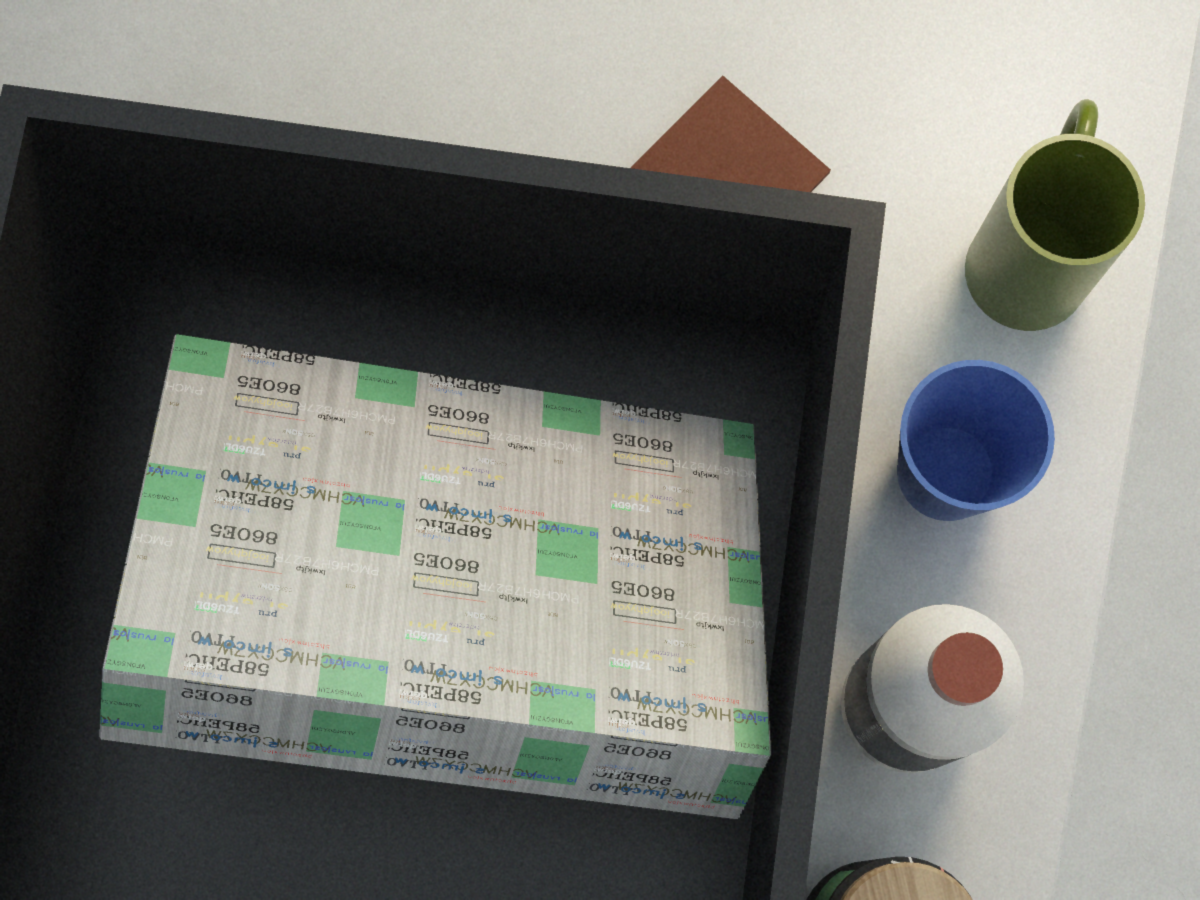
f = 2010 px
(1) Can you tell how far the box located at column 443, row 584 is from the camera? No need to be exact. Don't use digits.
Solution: eighty-nine centimetres
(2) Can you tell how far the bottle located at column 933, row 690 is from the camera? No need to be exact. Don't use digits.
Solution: eighty-seven centimetres
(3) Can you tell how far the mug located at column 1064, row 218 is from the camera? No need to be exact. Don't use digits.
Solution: one hundred six centimetres
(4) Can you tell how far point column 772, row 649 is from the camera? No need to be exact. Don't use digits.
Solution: one hundred two centimetres
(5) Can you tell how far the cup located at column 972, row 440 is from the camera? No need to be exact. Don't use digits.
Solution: one hundred four centimetres
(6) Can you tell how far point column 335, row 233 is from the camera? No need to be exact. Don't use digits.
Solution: one hundred one centimetres
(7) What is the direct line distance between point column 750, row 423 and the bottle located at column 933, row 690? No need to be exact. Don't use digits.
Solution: twenty-two centimetres
